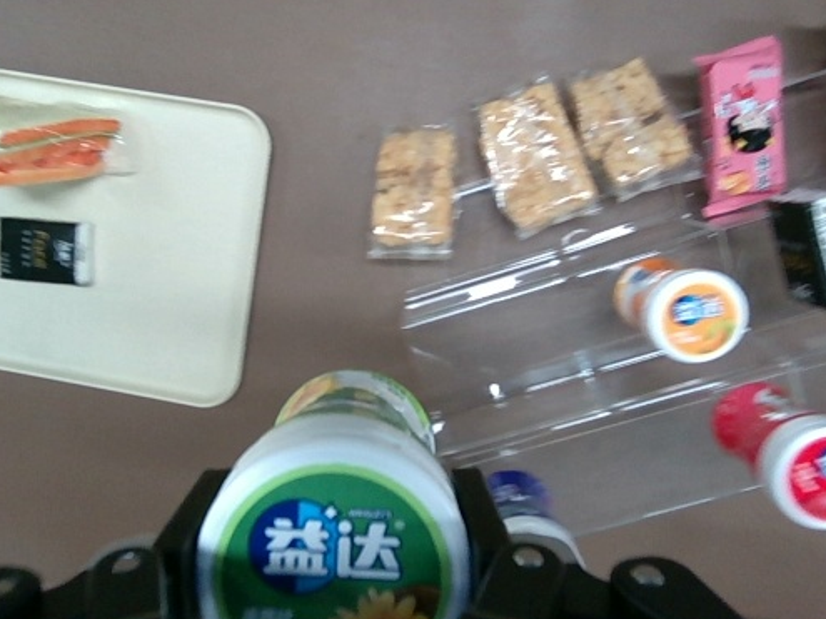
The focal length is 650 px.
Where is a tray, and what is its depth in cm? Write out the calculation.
Pixel: (156, 329)
Edge pixels: (22, 372), (68, 80)
Size in the image = √((68 − 22)² + (372 − 80)²) = 296 px
Real size ≈ 26.8 cm
Distance from the camera = focal length × real size ÷ size in the image = 650 × 26.8 ÷ 296 = 58.9 cm
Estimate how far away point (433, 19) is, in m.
0.530
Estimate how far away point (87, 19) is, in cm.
55.0
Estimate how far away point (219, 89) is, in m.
0.549
